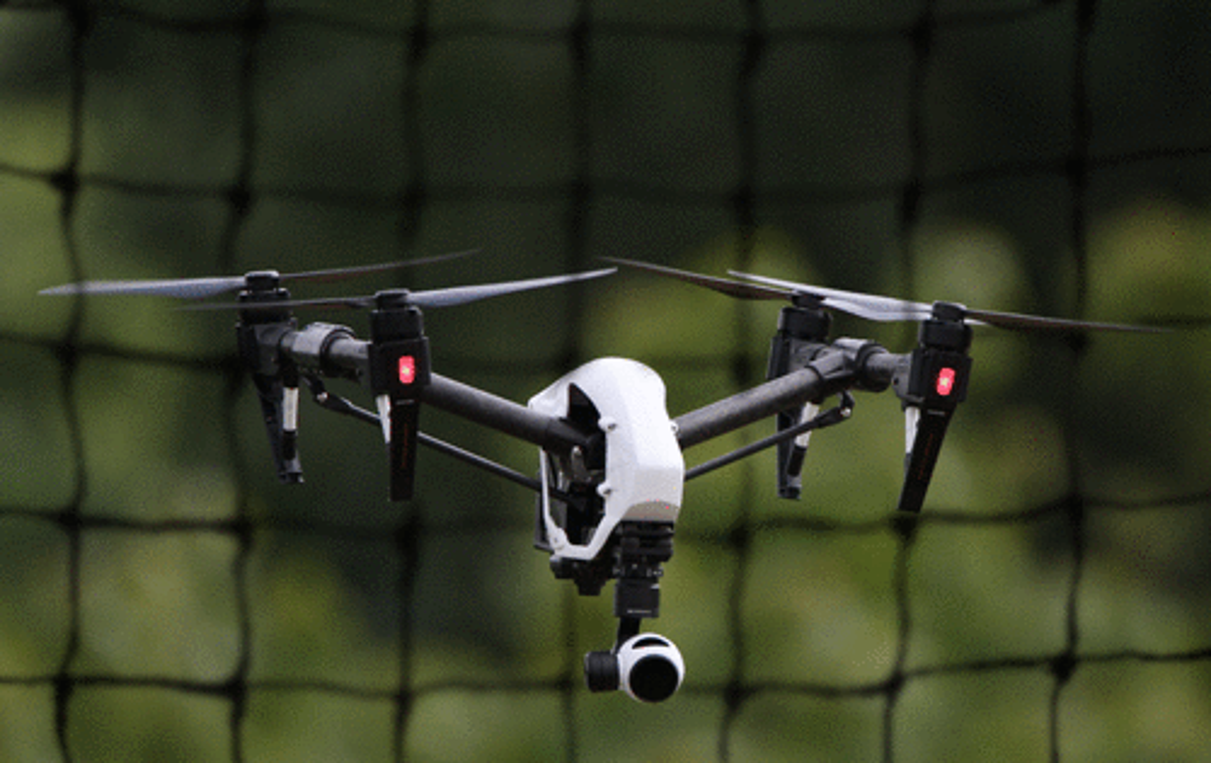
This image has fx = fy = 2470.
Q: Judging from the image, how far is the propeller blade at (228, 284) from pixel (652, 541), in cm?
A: Approx. 44 cm.
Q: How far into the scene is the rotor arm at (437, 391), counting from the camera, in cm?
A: Approx. 179 cm.
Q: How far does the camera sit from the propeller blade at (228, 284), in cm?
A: Approx. 198 cm.
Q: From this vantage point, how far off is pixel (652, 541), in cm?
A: Approx. 176 cm.
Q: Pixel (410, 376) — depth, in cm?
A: Approx. 177 cm.
